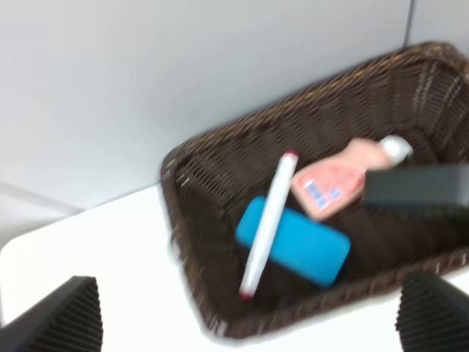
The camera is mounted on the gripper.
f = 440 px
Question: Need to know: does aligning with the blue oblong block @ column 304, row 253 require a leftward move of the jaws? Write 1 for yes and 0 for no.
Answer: 0

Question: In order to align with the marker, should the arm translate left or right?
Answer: Measured against the claw, the marker lies right.

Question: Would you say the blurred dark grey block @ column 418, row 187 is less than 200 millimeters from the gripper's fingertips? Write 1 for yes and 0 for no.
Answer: 0

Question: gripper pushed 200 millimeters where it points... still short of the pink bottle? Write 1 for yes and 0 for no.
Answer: 1

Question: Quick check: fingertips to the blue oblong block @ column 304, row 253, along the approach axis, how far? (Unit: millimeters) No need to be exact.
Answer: Looking down the gripper's axis, the fingertips are behind the blue oblong block @ column 304, row 253 by 264 millimeters.

